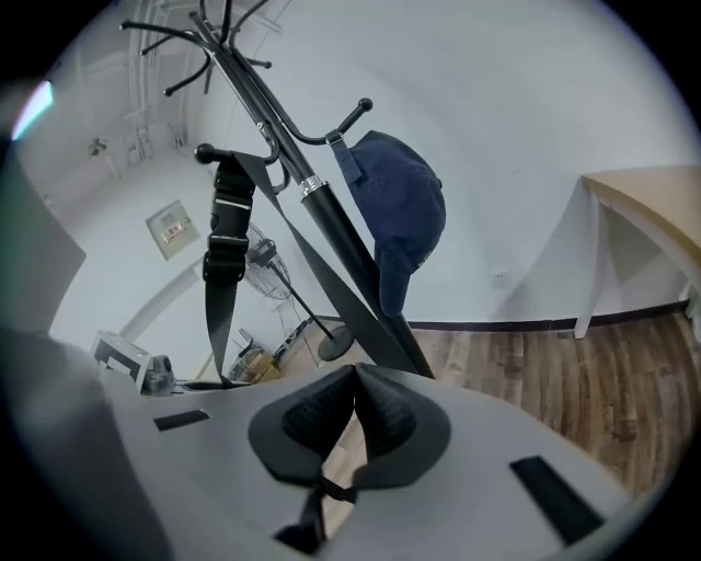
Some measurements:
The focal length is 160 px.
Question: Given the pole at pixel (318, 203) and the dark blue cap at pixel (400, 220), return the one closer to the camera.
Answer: The dark blue cap is in front.

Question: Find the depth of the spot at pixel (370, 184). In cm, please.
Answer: Roughly 17.4 cm.

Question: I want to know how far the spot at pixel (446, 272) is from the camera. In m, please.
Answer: About 0.783 m from the camera.

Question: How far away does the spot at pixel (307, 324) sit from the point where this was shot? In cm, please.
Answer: 226.4 cm or so.

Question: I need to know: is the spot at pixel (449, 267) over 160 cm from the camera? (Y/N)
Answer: N

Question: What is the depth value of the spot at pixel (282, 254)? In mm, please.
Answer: It's about 1672 mm away.

